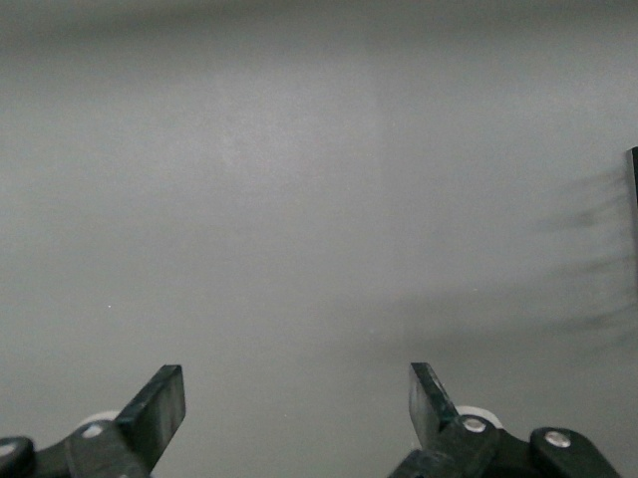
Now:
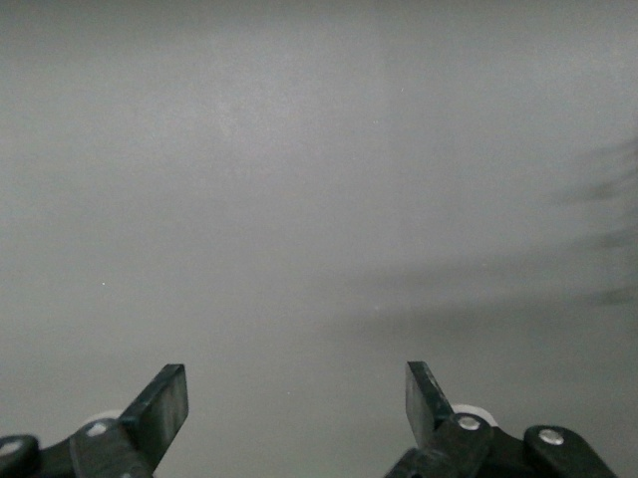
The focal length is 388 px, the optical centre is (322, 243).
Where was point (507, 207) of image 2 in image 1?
[495, 234]
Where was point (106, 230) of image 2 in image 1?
[114, 255]
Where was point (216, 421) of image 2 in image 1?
[215, 442]
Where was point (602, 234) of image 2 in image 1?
[587, 260]
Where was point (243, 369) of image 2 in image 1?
[242, 391]
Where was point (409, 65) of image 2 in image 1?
[399, 102]
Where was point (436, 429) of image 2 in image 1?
on the gripper
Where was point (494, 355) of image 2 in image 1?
[487, 377]
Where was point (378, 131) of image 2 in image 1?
[371, 163]
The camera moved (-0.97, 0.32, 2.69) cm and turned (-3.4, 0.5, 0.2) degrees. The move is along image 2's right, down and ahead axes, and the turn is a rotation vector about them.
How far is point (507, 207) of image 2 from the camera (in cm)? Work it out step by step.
Same point in image 1: (495, 234)
Lens distortion: small
Without the rotation = (495, 234) rotated by (3.4, -0.5, -0.2) degrees = (491, 210)
Shift in x = 491 - 507 = -16 px
Pixels from centre = 491 - 322 = 169 px
Depth = (focal length * move right - pixels from centre * move ahead) / shift = (388 * (-0.97) - 169 * 2.69) / (-16) = (-376.36 - 454.61) / (-16) = -830.97 / (-16) = 51.9 cm
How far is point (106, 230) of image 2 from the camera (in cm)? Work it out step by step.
Same point in image 1: (114, 255)
Lens distortion: small
Without the rotation = (114, 255) rotated by (3.4, -0.5, -0.2) degrees = (110, 233)
Shift in x = 110 - 106 = 4 px, too small to triangulate
Estimated depth: about 54.2 cm
